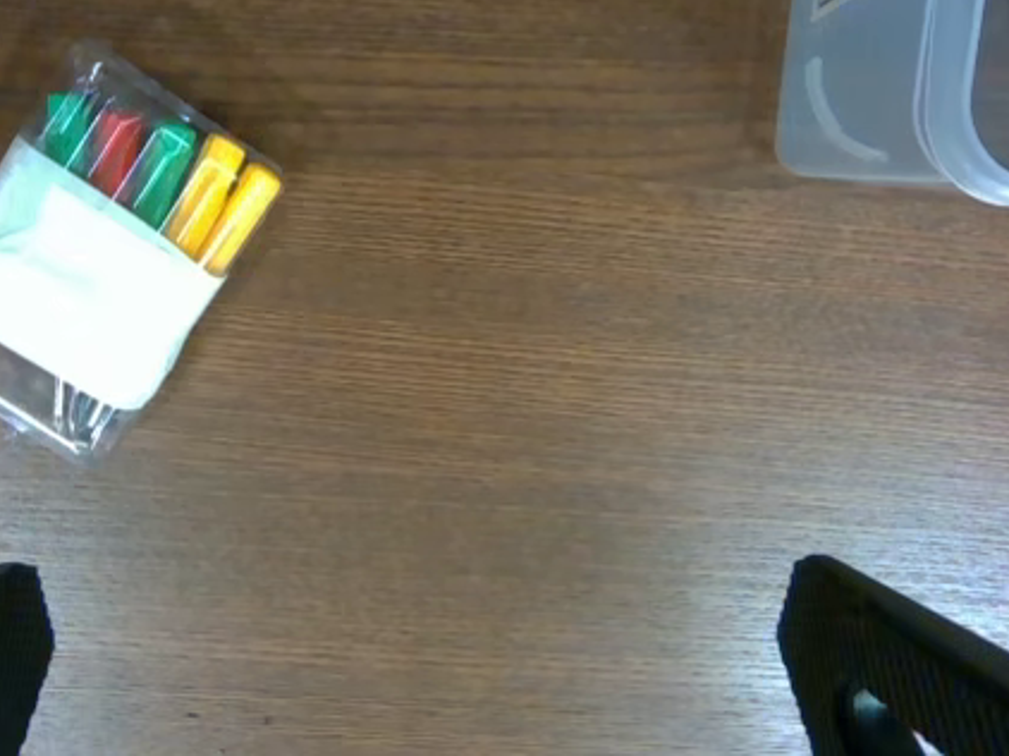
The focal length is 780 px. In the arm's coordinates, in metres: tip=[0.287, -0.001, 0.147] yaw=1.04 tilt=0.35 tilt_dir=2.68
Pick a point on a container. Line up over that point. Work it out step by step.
Container: pixel (871, 75)
Where the gripper would land: (428, 379)
Offset right in the picture ≈ 0.101 m
Offset up in the picture ≈ 0.084 m
Picture right, in the arm's axes = (cos(yaw), sin(yaw)) = (cos(1.04), sin(1.04)) = (0.506, 0.862)
Picture up, in the arm's axes = (-sin(yaw), cos(yaw)) = (-0.862, 0.506)
Move = offset right × picture right + offset up × picture up = 0.101 × (0.506, 0.862) + 0.084 × (-0.862, 0.506) = (-0.021, 0.130) m
Goal = tip + move = (0.287, -0.001) + (-0.021, 0.130) = (0.266, 0.129) m
Distance to move = √((-0.021)² + 0.130²) = 0.132 m
Lined up already (within 0.02 m)? 0.132 ≥ 0.02, so no
